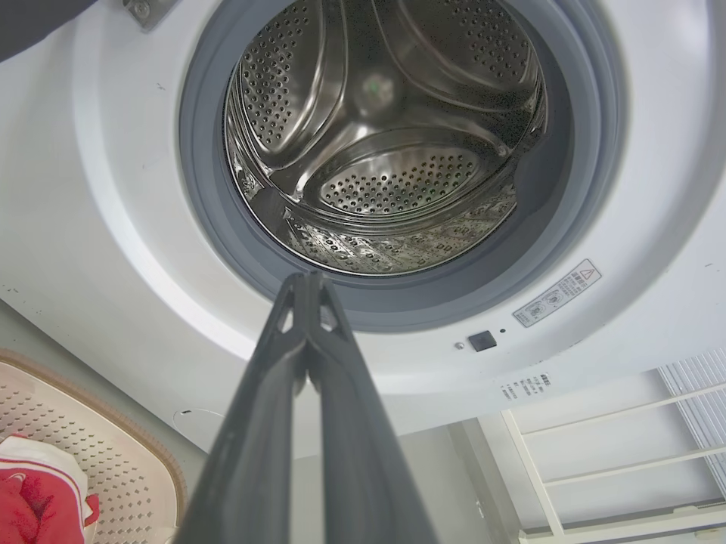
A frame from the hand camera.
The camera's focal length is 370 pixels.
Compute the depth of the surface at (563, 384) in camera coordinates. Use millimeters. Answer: approximately 416 mm
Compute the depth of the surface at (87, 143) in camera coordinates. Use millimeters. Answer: approximately 286 mm
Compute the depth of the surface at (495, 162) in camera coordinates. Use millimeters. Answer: approximately 706 mm
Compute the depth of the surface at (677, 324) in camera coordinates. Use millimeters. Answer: approximately 362 mm
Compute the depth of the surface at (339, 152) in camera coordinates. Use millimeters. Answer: approximately 690 mm
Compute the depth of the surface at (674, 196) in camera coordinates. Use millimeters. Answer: approximately 308 mm
